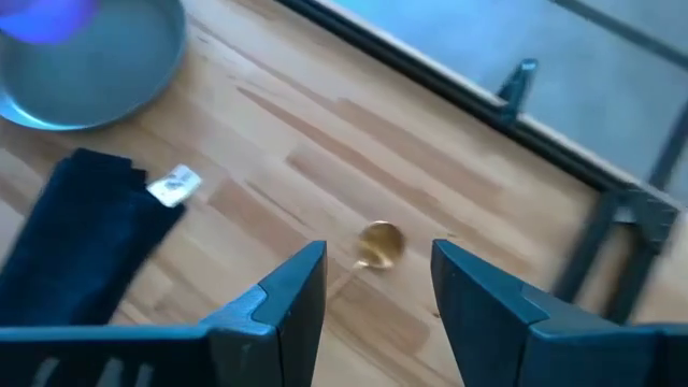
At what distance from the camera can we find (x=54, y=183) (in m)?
0.395

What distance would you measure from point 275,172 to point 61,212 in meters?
0.241

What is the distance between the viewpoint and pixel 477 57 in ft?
4.808

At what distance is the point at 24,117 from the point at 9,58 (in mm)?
100

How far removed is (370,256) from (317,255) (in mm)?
309

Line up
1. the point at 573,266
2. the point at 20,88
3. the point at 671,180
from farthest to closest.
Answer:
the point at 671,180 → the point at 20,88 → the point at 573,266

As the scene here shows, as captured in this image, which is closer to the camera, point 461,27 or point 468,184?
point 468,184

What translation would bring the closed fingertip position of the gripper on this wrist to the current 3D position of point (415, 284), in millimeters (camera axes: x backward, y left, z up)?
(-278, -63, -81)

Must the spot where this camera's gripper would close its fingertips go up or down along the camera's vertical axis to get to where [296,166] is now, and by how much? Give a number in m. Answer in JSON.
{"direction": "up", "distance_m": 0.053}

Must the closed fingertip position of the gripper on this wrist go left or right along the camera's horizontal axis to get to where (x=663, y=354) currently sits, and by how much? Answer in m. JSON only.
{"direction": "right", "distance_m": 0.022}

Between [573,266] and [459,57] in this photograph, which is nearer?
[573,266]

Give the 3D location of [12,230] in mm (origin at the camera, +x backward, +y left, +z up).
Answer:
(-390, 380, -40)

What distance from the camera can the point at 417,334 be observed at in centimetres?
37.2

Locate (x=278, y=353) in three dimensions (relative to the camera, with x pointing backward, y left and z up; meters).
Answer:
(-0.059, 0.012, -0.027)

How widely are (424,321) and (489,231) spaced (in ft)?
0.423

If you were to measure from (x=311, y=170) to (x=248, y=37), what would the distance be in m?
0.214

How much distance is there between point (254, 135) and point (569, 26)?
170.8cm

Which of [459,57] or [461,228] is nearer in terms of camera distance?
[461,228]

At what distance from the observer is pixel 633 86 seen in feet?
4.820

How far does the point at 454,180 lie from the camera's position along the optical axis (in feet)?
1.388

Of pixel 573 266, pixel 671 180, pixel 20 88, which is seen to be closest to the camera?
pixel 573 266

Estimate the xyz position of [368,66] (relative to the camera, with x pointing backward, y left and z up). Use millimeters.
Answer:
(-466, -25, 172)

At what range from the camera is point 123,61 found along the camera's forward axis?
18.02 inches

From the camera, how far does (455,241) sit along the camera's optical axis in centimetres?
40.2

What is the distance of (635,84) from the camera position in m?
1.471

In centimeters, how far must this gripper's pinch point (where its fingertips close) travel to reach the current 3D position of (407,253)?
29.7

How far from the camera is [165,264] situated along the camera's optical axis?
38.5 cm
